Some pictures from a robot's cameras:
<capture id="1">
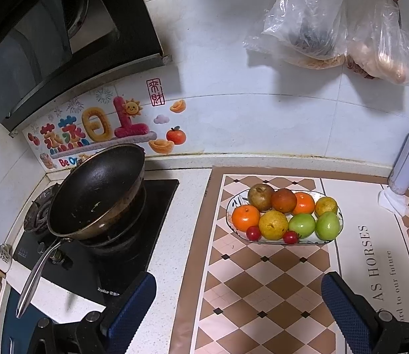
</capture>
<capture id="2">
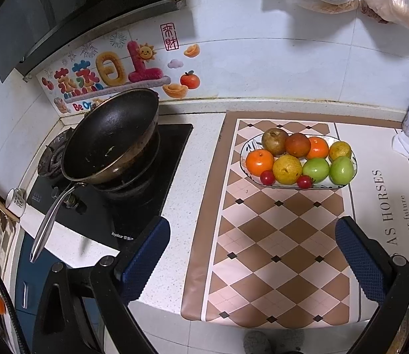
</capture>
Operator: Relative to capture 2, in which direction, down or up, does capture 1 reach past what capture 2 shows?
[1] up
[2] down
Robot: 1
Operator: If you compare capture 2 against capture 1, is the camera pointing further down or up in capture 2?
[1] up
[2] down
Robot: 2
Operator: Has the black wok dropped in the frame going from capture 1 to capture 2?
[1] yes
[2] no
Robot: 2
